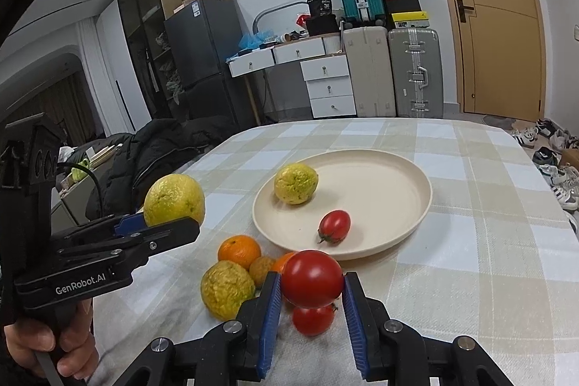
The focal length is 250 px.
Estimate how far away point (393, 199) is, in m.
0.293
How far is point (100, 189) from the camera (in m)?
0.699
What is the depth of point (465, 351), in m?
0.060
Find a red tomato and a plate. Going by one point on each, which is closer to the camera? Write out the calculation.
Red tomato: pixel (311, 282), depth ≈ 11.9 cm
Plate: pixel (385, 193), depth ≈ 30.4 cm
Depths: 11.9 < 30.4
Answer: red tomato
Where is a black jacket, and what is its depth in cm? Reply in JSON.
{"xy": [164, 144], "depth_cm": 80.5}
